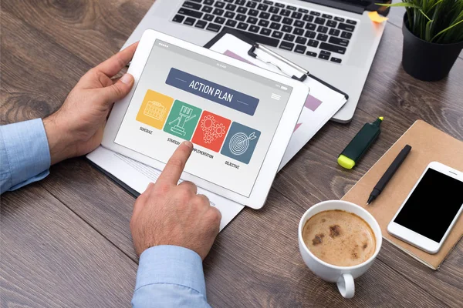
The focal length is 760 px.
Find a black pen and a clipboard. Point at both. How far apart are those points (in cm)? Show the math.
Black pen: pixel (389, 173), depth ≈ 107.1 cm
Clipboard: pixel (273, 55), depth ≈ 118.8 cm
Difference across the image ≈ 23.8 cm
Depth difference = 118.8 − 107.1 = 11.7 cm
Total distance = √(difference across the image² + depth difference²) = √(23.8² + 11.7²) = 26.5 cm
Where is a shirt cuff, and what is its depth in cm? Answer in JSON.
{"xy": [170, 268], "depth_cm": 98.6}
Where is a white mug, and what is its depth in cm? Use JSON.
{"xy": [334, 269], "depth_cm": 92.9}
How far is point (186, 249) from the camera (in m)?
0.998
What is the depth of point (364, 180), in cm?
107.5
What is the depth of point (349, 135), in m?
1.132
